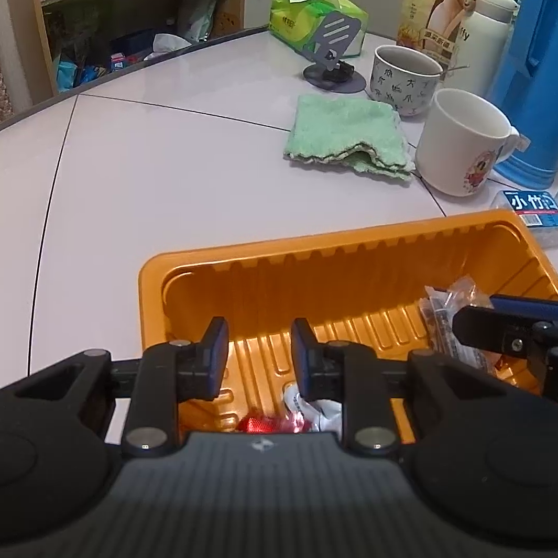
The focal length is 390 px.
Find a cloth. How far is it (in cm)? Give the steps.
Position in the image: (351, 132)
Edge pixels: (294, 122), (405, 143)
Apparent span = sqrt((405 - 294)**2 + (143 - 122)**2) = 113 px
True span ~ 11.5 cm
Depth = focal length * true span / apparent span = 390 * 11.5 / 113 = 39.7 cm
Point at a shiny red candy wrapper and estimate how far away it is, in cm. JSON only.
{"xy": [255, 423], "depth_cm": 19.6}
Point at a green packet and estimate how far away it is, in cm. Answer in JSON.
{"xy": [293, 23], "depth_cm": 53.0}
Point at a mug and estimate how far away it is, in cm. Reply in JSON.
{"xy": [465, 137], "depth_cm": 30.0}
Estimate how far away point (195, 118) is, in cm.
41.7
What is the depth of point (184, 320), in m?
0.212
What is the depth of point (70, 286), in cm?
26.7
